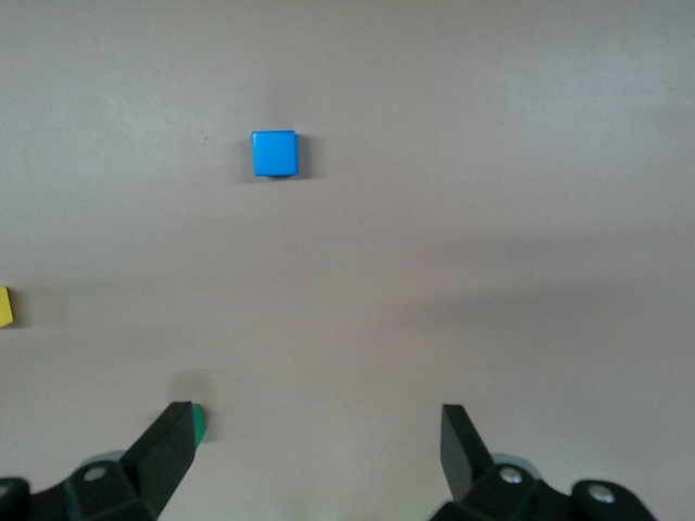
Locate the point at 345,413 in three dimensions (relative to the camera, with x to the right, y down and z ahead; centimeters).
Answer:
(-0.6, 22.1, 61.3)

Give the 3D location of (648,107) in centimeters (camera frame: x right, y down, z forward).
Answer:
(37.8, -19.6, 52.7)

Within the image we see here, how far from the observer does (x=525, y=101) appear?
0.52 m

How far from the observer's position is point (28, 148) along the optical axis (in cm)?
51.6

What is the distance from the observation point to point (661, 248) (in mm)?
570

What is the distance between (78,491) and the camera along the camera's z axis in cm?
10.6

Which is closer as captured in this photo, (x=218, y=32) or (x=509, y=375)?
(x=218, y=32)

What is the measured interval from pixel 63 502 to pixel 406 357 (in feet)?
1.73

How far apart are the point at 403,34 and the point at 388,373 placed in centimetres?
44.5

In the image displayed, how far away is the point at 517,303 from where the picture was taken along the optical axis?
58.2cm

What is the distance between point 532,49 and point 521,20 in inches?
1.43

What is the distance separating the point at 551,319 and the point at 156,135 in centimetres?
57.9

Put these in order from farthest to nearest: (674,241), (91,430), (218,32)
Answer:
(91,430) → (674,241) → (218,32)

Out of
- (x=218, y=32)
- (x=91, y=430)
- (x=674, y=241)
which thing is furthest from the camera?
(x=91, y=430)

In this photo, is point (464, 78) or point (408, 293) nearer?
point (464, 78)

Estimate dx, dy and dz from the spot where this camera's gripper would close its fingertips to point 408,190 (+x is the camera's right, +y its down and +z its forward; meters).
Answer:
(0.086, -0.152, 0.379)

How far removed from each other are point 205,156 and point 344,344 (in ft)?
1.01

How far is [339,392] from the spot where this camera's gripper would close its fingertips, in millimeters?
460

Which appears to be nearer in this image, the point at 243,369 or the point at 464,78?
the point at 464,78

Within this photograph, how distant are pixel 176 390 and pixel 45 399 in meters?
0.19

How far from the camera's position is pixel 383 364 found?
1.958 feet

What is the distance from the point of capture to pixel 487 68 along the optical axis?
51.2 cm

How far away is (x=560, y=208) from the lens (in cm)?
55.3

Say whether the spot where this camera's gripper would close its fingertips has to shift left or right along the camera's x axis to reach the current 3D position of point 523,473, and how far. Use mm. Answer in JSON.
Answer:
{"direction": "right", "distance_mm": 56}

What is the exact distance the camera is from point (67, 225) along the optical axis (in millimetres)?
539

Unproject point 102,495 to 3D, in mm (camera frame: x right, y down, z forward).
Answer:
(-59, 55, 99)

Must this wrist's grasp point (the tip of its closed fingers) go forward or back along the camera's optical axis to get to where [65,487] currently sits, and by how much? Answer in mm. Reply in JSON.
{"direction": "back", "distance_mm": 59}
